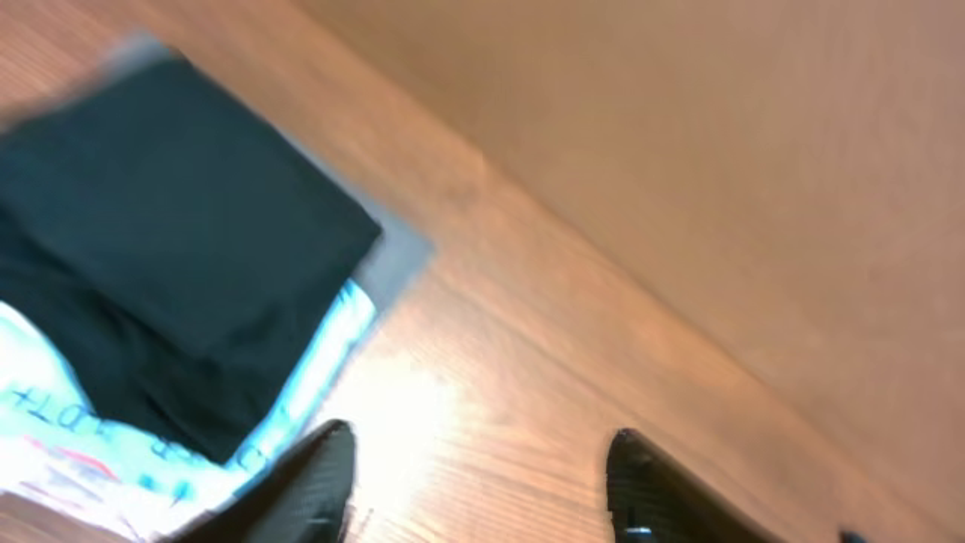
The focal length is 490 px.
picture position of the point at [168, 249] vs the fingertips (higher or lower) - higher
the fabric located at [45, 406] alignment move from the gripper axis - 250 mm to the left, 118 mm down
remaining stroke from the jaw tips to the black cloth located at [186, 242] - 204 mm
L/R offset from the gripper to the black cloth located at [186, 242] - 182 mm to the left
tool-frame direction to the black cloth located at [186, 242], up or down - down
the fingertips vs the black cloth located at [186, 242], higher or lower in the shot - lower
